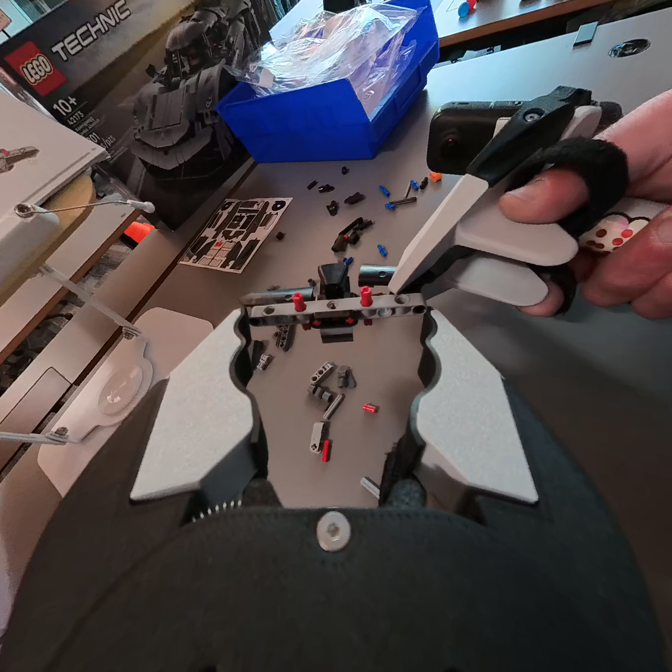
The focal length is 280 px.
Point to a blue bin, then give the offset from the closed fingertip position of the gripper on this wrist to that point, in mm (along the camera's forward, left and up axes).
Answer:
(327,109), offset (213, 11, 277)

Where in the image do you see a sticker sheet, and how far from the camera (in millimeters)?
(236, 234), 439 millimeters

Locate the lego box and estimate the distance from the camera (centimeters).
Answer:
(120, 91), 40.4 centimeters

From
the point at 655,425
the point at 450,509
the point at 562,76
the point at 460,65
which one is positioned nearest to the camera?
the point at 450,509

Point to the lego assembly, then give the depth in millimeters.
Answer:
(334, 305), 139 millimeters

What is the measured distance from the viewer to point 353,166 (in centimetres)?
41.5

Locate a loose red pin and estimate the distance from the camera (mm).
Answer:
[370, 408], 219 mm

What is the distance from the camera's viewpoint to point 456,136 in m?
0.206

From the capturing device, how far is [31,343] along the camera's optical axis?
2.258 m

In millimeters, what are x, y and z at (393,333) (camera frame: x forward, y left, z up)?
(252, -51, 2)

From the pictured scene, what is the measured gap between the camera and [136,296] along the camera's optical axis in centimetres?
45.5

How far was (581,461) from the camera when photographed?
0.164 metres

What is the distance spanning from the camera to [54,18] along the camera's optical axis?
0.341 metres

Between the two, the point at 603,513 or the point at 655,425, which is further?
the point at 655,425

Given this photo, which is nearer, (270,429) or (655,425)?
(655,425)

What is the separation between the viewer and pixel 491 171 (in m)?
0.129

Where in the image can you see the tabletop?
(560, 378)

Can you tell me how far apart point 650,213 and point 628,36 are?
1.364 ft

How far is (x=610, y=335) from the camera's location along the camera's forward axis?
7.50 inches

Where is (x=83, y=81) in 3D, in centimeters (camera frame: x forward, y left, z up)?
(37.6, 33.6, 34.0)

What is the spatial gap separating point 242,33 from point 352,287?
20.78 inches

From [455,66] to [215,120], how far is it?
16.21 inches

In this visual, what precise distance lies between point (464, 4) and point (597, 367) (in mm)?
1758
